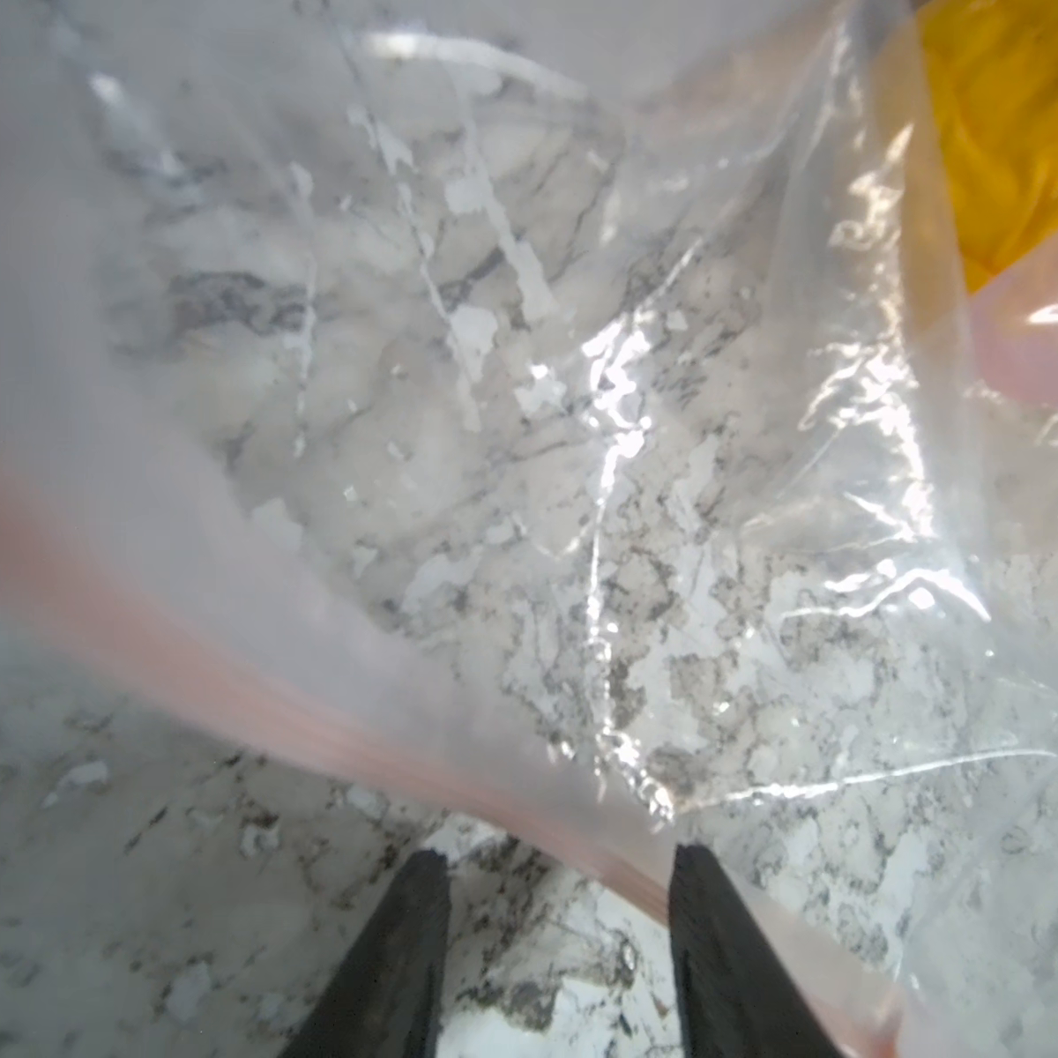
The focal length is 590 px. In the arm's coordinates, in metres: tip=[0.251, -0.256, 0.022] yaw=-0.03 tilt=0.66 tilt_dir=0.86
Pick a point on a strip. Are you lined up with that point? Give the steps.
Strip: pixel (204, 660)
Going straight down, the gripper lands at: (520, 847)
Error right in the image ≈ -0.048 m
Error up in the image ≈ 0.034 m
Image right, in the arm's axes = (cos(yaw), sin(yaw)) = (cos(-0.03), sin(-0.03)) = (1.000, -0.030)
Image up, in the arm's axes = (-sin(yaw), cos(yaw)) = (0.030, 1.000)
Move = error right × image right + error up × image up = -0.048 × (1.000, -0.030) + 0.034 × (0.030, 1.000) = (-0.047, 0.035) m
New position = tip + move = (0.251, -0.256) + (-0.047, 0.035) = (0.204, -0.221) m
Distance to move = √((-0.047)² + 0.035²) = 0.059 m
Lined up (within 0.02 m)? 0.059 ≥ 0.02, so no
